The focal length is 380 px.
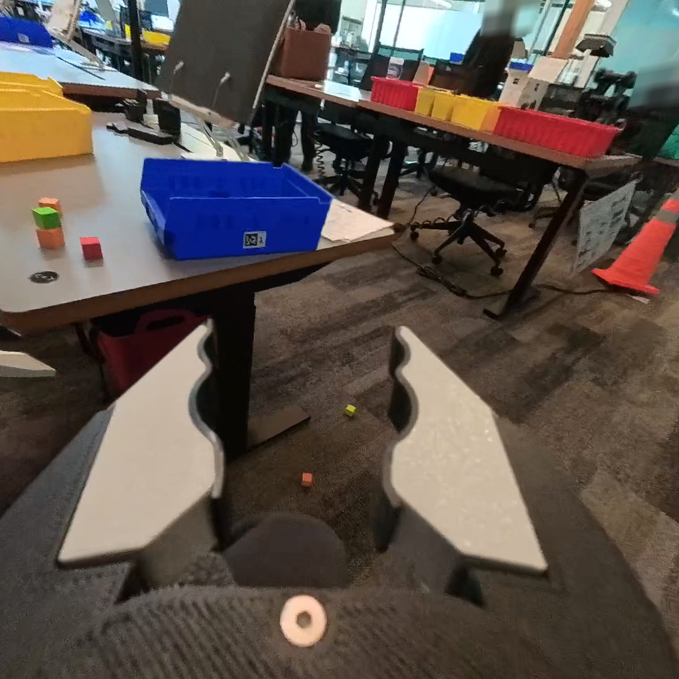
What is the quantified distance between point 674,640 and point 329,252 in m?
1.21

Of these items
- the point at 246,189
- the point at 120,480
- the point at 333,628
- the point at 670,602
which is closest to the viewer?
the point at 333,628

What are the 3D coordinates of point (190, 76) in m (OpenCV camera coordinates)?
(-0.386, -0.669, 0.973)

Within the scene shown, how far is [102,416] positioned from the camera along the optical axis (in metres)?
0.08

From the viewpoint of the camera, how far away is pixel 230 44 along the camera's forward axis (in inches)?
34.96

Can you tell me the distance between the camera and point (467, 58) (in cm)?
416.8

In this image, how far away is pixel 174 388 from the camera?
3.67 inches

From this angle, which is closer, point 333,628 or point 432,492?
point 333,628

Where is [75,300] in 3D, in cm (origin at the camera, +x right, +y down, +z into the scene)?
(-34.8, -5.0, 46.8)

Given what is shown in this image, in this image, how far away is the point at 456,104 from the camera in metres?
1.86

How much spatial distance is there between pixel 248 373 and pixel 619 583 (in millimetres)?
880

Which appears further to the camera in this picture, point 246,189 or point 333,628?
point 246,189

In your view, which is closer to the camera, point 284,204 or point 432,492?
point 432,492

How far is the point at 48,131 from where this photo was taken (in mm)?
842

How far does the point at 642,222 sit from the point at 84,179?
449.4cm

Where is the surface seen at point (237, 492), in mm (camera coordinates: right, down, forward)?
(-284, 419, 987)

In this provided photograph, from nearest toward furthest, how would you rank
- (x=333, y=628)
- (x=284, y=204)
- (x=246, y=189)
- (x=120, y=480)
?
1. (x=333, y=628)
2. (x=120, y=480)
3. (x=284, y=204)
4. (x=246, y=189)

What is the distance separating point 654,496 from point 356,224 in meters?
1.31

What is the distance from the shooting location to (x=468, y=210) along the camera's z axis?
2498mm

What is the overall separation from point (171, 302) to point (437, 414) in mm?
598

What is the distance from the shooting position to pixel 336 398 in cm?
135.8

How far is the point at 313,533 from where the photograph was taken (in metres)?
0.42

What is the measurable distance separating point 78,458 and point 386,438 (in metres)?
1.24
